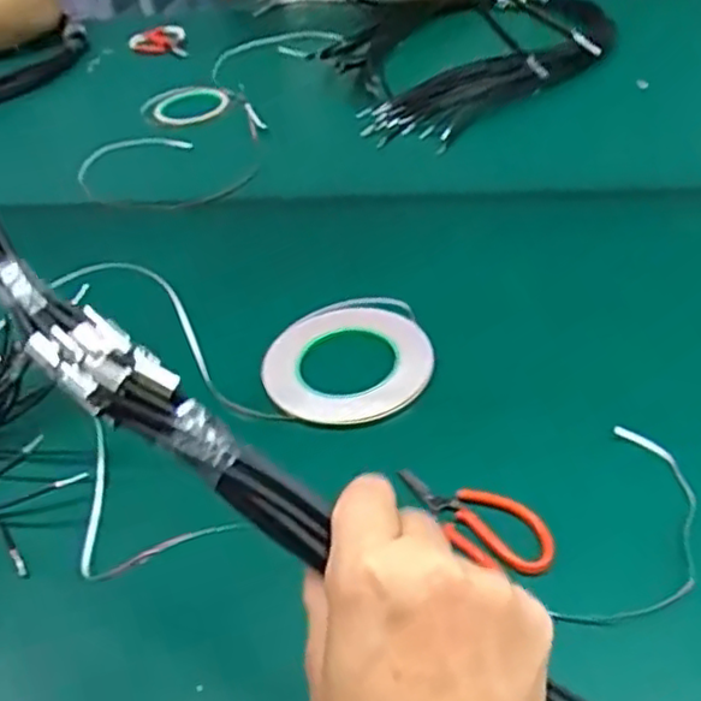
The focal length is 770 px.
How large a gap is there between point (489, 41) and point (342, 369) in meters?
0.522

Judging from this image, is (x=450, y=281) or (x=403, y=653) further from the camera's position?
(x=450, y=281)

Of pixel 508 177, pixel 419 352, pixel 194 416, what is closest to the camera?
pixel 194 416

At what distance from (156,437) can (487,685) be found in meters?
0.142

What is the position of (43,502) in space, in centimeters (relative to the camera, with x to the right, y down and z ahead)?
(-21.0, 10.4, 52.2)

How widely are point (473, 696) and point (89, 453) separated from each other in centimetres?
40.9

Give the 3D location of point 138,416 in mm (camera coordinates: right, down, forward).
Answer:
(-78, 24, 282)

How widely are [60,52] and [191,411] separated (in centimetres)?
105.7

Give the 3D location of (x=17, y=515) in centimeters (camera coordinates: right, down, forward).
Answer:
(-22.8, 11.3, 52.1)

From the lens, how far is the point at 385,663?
222 millimetres

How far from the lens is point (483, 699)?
8.83 inches

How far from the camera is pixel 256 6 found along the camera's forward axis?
1103 mm

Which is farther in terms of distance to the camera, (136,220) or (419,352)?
(136,220)

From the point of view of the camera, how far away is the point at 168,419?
27.9 cm

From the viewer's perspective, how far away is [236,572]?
481 millimetres

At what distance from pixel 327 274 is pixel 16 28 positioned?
2.538 feet

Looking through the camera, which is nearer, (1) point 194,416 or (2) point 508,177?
(1) point 194,416

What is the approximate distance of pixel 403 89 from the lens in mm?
923

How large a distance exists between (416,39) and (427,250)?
0.357m

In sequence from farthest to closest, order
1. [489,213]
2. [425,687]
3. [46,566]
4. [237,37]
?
1. [237,37]
2. [489,213]
3. [46,566]
4. [425,687]

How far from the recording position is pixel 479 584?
0.764 feet

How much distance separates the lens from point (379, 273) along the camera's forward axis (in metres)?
0.848

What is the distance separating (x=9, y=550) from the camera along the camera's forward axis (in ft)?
1.652
